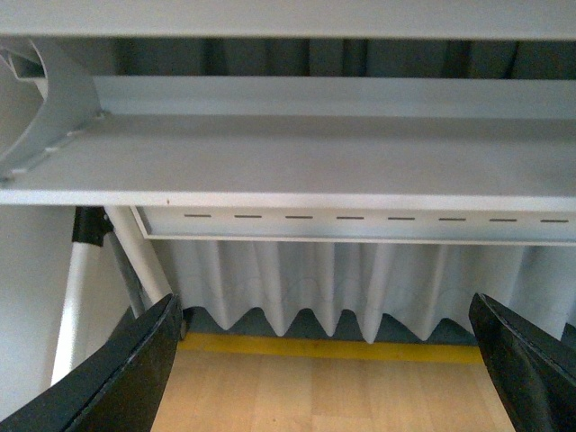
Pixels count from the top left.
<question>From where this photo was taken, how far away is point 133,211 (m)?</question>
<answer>Approx. 0.497 m.</answer>
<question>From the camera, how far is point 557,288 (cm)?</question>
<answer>Approx. 68.4 cm.</answer>
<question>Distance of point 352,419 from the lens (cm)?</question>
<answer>Approx. 66.6 cm.</answer>
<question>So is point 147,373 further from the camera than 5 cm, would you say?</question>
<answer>Yep.</answer>
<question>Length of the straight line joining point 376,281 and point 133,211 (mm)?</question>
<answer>Approx. 470 mm.</answer>
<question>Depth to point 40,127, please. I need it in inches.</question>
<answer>Approx. 17.3 in.</answer>
